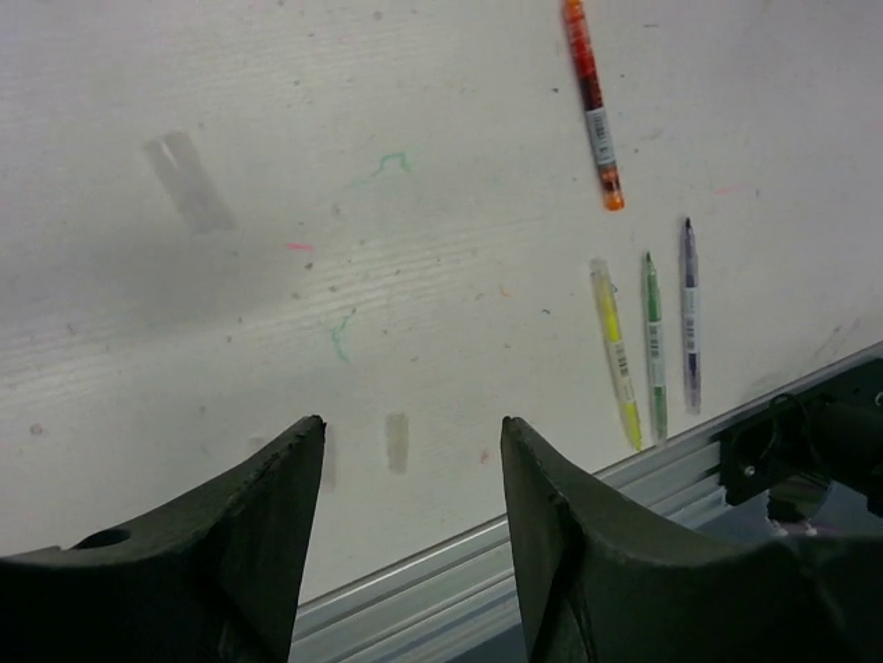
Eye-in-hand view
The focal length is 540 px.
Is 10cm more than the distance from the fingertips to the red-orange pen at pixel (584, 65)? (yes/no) No
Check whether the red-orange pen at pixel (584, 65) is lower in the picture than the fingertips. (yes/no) No
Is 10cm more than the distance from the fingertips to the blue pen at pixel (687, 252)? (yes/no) No
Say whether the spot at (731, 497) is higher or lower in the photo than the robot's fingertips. Lower
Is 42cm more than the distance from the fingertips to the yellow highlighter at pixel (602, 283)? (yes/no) Yes
